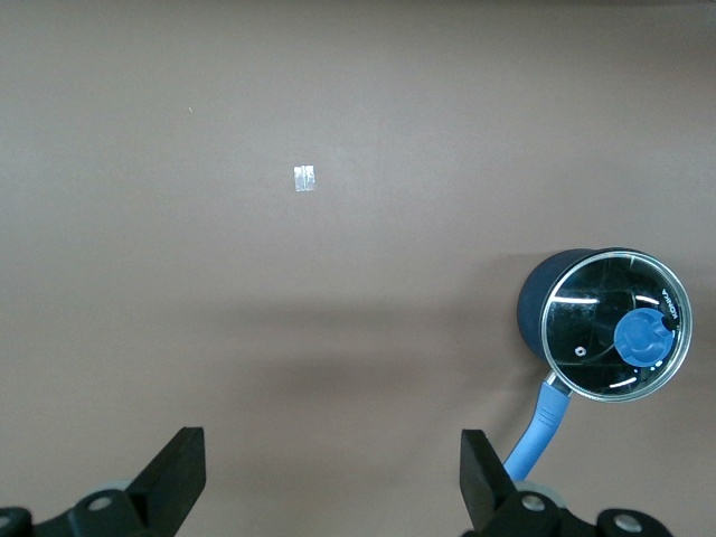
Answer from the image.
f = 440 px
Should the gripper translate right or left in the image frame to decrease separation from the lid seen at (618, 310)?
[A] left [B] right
B
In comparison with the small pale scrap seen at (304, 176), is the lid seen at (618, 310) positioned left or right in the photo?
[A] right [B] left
A
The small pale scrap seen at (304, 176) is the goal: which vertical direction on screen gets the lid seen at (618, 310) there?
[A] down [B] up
B
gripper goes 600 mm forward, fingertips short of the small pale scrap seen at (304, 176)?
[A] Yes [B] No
B
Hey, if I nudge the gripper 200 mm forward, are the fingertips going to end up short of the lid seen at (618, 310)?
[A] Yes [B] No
A
